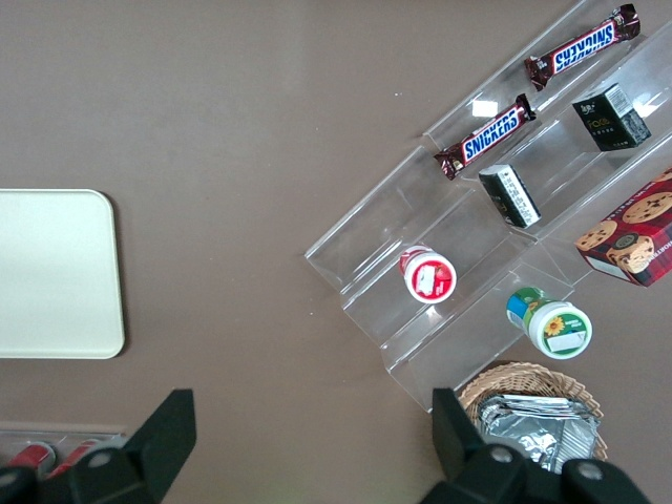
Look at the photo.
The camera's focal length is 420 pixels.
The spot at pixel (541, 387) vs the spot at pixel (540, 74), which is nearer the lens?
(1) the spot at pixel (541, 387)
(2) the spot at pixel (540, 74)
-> 2
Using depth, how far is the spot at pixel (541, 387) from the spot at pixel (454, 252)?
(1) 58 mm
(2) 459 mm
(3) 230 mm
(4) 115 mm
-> 3
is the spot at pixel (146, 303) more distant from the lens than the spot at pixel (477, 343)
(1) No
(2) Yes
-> 2
